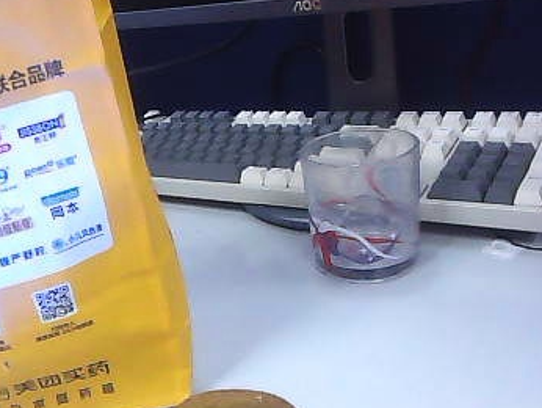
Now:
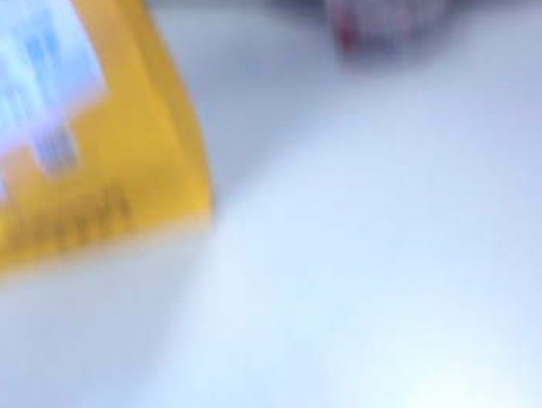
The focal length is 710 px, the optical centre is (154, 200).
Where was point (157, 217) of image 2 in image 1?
[139, 395]
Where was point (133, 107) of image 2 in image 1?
[135, 280]
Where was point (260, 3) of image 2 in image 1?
[250, 224]
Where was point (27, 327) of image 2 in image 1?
out of view
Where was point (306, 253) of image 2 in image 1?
out of view
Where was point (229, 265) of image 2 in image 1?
out of view
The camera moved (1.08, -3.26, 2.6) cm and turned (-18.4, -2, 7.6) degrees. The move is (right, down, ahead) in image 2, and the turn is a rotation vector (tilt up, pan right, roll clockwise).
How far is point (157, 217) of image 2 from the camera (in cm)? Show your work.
In image 1: (139, 395)
Lens distortion: small
Without the rotation = (139, 395) rotated by (18.4, 2, -7.6) degrees = (174, 162)
Shift in y = 162 - 217 = -55 px
Pixels from centre = 162 - 200 = -38 px
Depth = (focal length * move down - pixels from centre * move ahead) / shift = (710 * (-3.26) - (-38) * 2.6) / (-55) = (-2314.6 - (-98.8)) / (-55) = -2215.8 / (-55) = 40.3 cm
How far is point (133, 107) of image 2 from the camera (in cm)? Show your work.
In image 1: (135, 280)
Lens distortion: small
Without the rotation = (135, 280) rotated by (18.4, 2, -7.6) degrees = (155, 50)
Shift in y = 50 - 107 = -57 px
Pixels from centre = 50 - 200 = -150 px
Depth = (focal length * move down - pixels from centre * move ahead) / shift = (710 * (-3.26) - (-150) * 2.6) / (-57) = (-2314.6 - (-390)) / (-57) = -1924.6 / (-57) = 33.8 cm
